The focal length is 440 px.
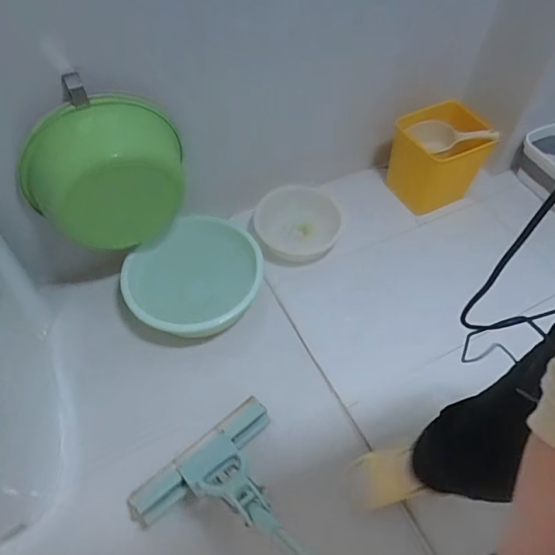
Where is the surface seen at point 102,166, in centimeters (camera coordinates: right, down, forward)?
(-34.3, -21.8, 86.4)

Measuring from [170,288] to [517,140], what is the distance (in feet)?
3.904

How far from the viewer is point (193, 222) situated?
3.691ft

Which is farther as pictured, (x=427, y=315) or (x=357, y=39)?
(x=427, y=315)

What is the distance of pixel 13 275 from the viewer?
105.0 cm

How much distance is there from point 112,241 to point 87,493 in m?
0.592

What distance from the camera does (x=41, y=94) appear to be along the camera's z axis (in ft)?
2.759

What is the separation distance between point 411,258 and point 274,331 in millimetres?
500

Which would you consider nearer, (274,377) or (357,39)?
(357,39)

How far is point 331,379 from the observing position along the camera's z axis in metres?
1.233

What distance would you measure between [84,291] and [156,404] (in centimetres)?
36.9

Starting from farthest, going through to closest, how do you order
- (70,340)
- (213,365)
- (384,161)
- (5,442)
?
1. (384,161)
2. (213,365)
3. (70,340)
4. (5,442)

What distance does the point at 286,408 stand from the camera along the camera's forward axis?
4.150 feet

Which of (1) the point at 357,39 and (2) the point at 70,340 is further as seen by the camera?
(2) the point at 70,340

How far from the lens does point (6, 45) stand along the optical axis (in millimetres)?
760

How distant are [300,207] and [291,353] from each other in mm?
440

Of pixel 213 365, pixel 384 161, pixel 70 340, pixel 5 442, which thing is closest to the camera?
pixel 5 442

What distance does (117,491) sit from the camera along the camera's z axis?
107.4 centimetres

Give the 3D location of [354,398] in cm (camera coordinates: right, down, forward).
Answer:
(21.6, 33.7, 123.3)

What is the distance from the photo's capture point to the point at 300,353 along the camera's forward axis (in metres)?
1.231

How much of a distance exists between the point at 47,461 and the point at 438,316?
108.2 centimetres

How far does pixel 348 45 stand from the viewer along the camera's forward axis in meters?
1.038

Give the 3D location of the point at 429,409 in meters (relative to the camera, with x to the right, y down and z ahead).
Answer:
(0.421, 0.367, 1.225)
